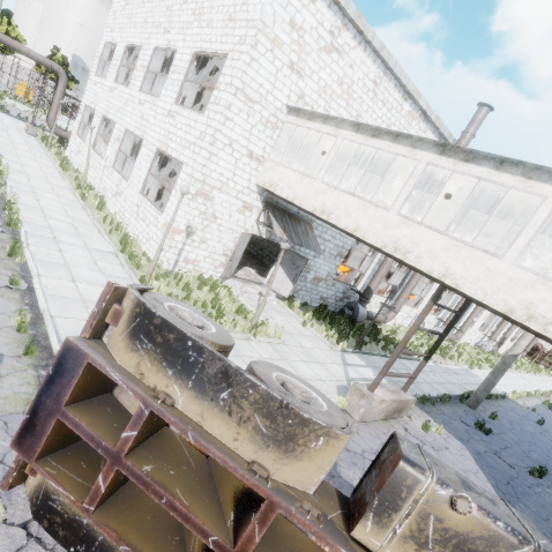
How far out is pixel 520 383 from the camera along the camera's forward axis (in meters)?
33.1

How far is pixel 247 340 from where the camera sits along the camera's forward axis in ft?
39.4

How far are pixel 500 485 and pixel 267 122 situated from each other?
14467 mm

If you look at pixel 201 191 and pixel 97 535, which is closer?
pixel 97 535

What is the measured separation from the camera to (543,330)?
25.9 ft

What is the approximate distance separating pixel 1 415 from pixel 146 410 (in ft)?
10.6

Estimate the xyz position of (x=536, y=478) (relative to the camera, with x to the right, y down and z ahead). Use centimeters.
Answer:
(937, 738, 1345)

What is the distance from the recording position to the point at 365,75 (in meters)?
16.2

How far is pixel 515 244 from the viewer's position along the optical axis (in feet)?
28.3

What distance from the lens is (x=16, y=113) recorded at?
34601 mm

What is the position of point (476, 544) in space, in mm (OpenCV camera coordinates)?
(1584, 2141, 2874)

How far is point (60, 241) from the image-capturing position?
38.8ft

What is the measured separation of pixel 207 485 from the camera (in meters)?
3.68

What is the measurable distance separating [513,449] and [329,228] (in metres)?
12.4

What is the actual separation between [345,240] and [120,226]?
1142 centimetres

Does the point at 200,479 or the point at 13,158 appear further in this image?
the point at 13,158

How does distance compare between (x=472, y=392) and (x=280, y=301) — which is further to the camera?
(x=472, y=392)

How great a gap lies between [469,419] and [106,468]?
54.2 ft

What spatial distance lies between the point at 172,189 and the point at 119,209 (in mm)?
4828

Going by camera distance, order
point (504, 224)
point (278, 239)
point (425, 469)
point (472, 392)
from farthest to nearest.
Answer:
point (504, 224)
point (472, 392)
point (278, 239)
point (425, 469)

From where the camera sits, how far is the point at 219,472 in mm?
3802

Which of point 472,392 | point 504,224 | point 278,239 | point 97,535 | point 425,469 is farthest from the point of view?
point 504,224

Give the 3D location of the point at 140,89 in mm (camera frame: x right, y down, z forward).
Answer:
(-6848, -9214, 18911)
